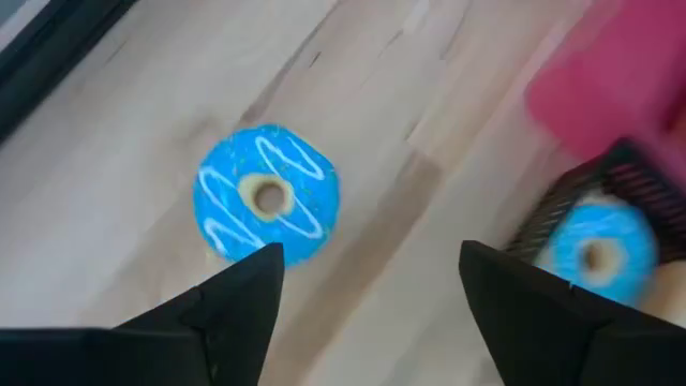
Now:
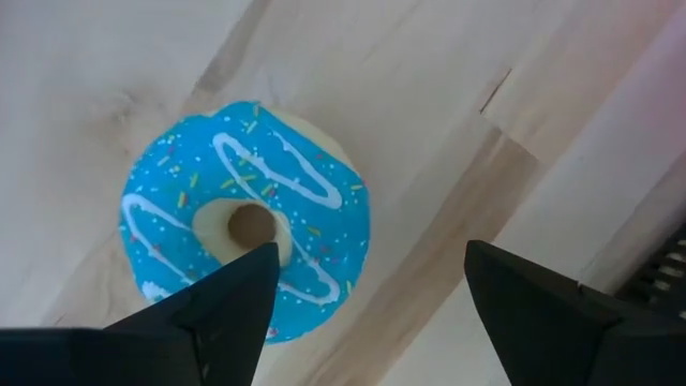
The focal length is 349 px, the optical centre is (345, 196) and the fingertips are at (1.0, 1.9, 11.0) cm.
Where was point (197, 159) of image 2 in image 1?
[246, 149]
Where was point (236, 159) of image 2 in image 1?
[267, 150]
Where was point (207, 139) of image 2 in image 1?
[252, 139]
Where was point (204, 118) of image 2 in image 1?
[249, 130]
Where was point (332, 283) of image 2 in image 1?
[318, 225]
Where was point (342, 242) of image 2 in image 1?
[324, 200]
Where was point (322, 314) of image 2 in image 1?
[312, 245]
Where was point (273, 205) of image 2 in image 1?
[285, 177]
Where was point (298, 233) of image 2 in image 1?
[298, 193]
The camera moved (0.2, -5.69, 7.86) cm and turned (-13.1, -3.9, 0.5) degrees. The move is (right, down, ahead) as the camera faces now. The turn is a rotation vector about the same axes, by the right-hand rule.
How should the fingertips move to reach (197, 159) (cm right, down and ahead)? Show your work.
Same point in image 1: (246, 149)
Lens distortion: small
Corrected for the turn = (246, 149) rotated by (13.1, 3.9, -0.5) degrees = (266, 66)
Parallax in y = 66 − 159 = -93 px
Pixels from centre = 66 − 196 = -130 px
Depth = (focal length × move down − pixels from centre × move ahead) ÷ parallax = (349 × (-5.69) − (-130) × 7.86) ÷ (-93) = (-1985.81 − (-1021.8)) ÷ (-93) = -964.01 ÷ (-93) = 10.4 cm
Right of the camera = (x − centre x) × depth ÷ focal length = (197 − 345) × 10.4 ÷ 349 = -4.4 cm
Down from the camera = (y − centre y) × depth ÷ focal length = (159 − 196) × 10.4 ÷ 349 = -1.1 cm
From the fingertips = (right, down, depth) − fingertips = (-4.4, -1.1, 10.4) − (1.0, 1.9, 11.0) = (-5.4, -3.0, -0.6) cm
Would the fingertips close on that exact spot? no
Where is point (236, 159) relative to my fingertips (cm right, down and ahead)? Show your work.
Same point in image 1: (267, 150)
Lens distortion: small
Corrected for the turn = (267, 150) rotated by (13.1, 3.9, -0.5) degrees = (287, 67)
Parallax in y = 67 − 159 = -92 px
Pixels from centre = 67 − 196 = -129 px
Depth = (focal length × move down − pixels from centre × move ahead) ÷ parallax = (349 × (-5.69) − (-129) × 7.86) ÷ (-92) = (-1985.81 − (-1013.94)) ÷ (-92) = -971.87 ÷ (-92) = 10.6 cm
Right of the camera = (x − centre x) × depth ÷ focal length = (236 − 345) × 10.6 ÷ 349 = -3.3 cm
Down from the camera = (y − centre y) × depth ÷ focal length = (159 − 196) × 10.6 ÷ 349 = -1.1 cm
From the fingertips = (right, down, depth) − fingertips = (-3.3, -1.1, 10.6) − (1.0, 1.9, 11.0) = (-4.3, -3.0, -0.4) cm
Would the fingertips close on that exact spot? no
